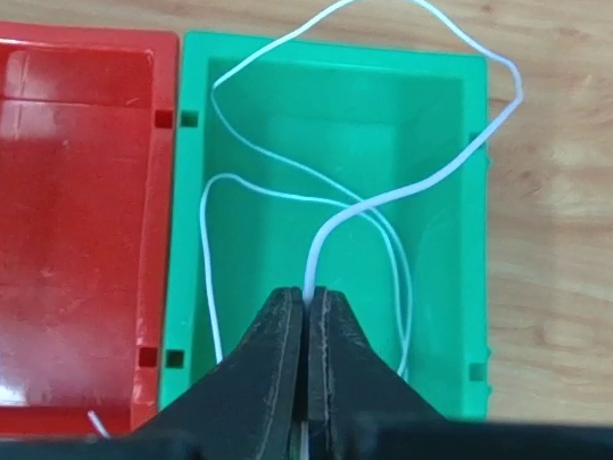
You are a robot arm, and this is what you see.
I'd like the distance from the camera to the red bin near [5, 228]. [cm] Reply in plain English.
In this image, the depth of the red bin near [5, 228] is roughly 33.9 centimeters.

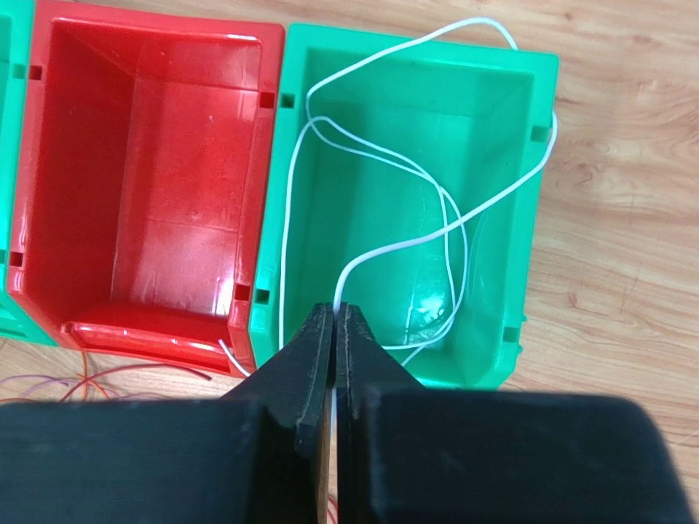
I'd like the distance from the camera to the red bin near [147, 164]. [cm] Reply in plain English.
In this image, the depth of the red bin near [147, 164] is roughly 29.0 centimeters.

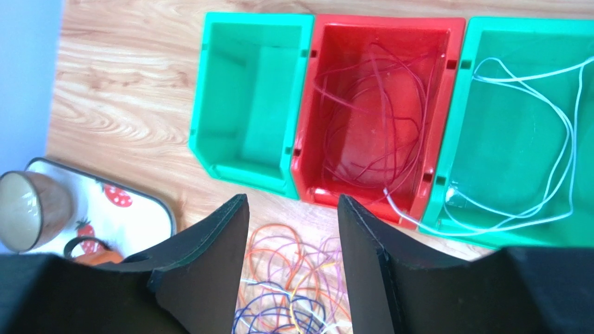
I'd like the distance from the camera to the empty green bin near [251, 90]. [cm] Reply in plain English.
In this image, the depth of the empty green bin near [251, 90] is roughly 37.4 centimeters.

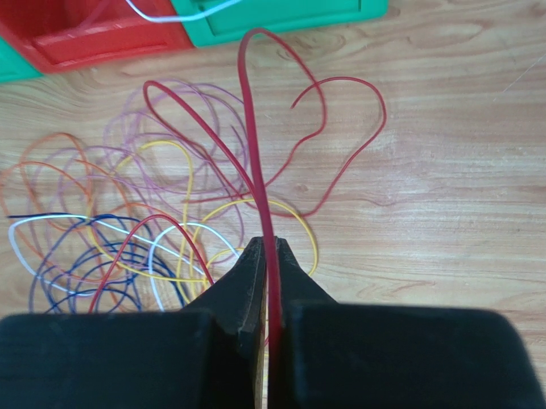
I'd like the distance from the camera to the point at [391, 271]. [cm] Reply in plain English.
In this image, the depth of the point at [391, 271] is roughly 27.8 centimeters.

